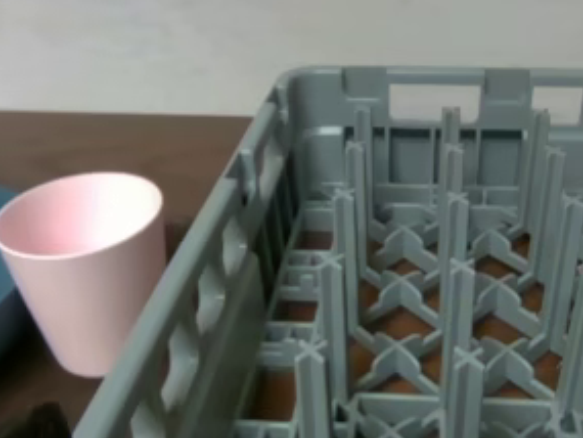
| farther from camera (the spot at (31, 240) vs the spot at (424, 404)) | the spot at (31, 240) |
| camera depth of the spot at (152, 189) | 334 mm |
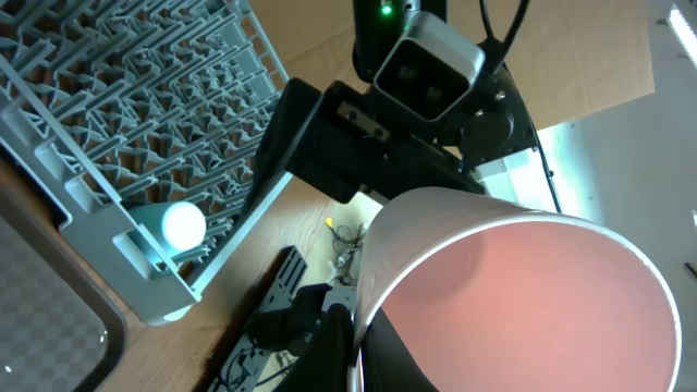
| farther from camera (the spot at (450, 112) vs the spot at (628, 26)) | the spot at (628, 26) |
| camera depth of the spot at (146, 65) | 530 mm |
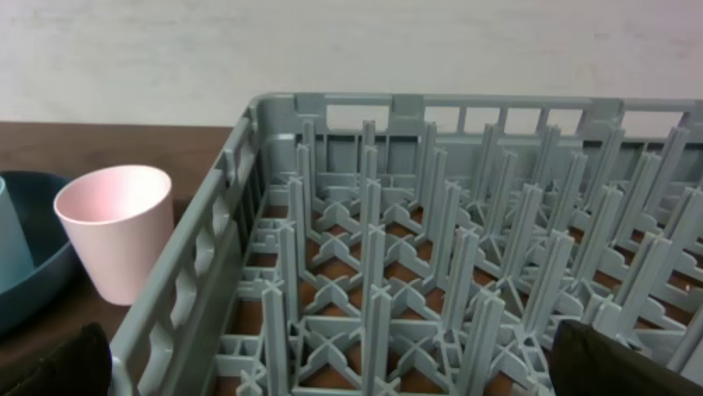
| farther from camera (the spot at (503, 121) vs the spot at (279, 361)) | the spot at (503, 121) |
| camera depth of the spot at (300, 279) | 344 mm |
